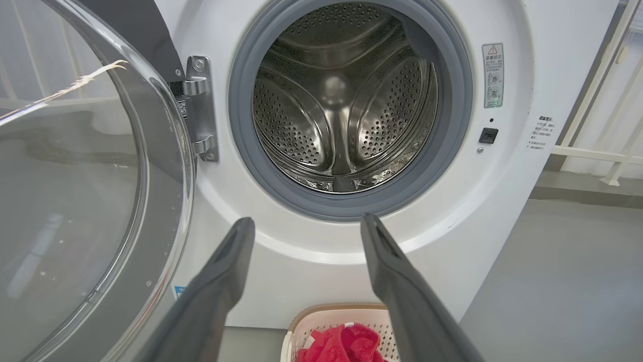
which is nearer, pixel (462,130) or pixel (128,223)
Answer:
pixel (128,223)
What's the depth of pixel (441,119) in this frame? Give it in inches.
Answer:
around 14.7 in
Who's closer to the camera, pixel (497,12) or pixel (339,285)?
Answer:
pixel (497,12)
